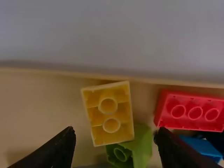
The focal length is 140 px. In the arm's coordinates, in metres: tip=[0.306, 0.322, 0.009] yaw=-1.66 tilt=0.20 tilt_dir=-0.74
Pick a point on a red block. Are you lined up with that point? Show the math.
Red block: pixel (192, 110)
Where the gripper would land: (114, 129)
Error right in the image: about 0.069 m
Error up in the image: about 0.005 m
Image right, in the arm's axes = (cos(yaw), sin(yaw)) = (cos(-1.66), sin(-1.66)) = (-0.089, -0.996)
Image up, in the arm's axes = (-sin(yaw), cos(yaw)) = (0.996, -0.089)
Move = error right * image right + error up * image up = 0.069 * (-0.089, -0.996) + 0.005 * (0.996, -0.089) = (-0.001, -0.069) m
Target = tip + move = (0.306, 0.322) + (-0.001, -0.069) = (0.305, 0.253) m
Distance to move = sqrt((-0.001)^2 + (-0.069)^2) = 0.069 m
Lined up (within 0.02 m)? 0.069 >= 0.02, so no
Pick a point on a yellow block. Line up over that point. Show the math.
Yellow block: pixel (110, 113)
Where the gripper would land: (114, 129)
Error right in the image: about -0.003 m
Error up in the image: about 0.014 m
Image right, in the arm's axes = (cos(yaw), sin(yaw)) = (cos(-1.66), sin(-1.66)) = (-0.089, -0.996)
Image up, in the arm's axes = (-sin(yaw), cos(yaw)) = (0.996, -0.089)
Move = error right * image right + error up * image up = -0.003 * (-0.089, -0.996) + 0.014 * (0.996, -0.089) = (0.014, 0.002) m
Target = tip + move = (0.306, 0.322) + (0.014, 0.002) = (0.320, 0.324) m
Distance to move = sqrt(0.014^2 + 0.002^2) = 0.014 m
Already lined up (within 0.02 m)? 0.014 < 0.02, so yes
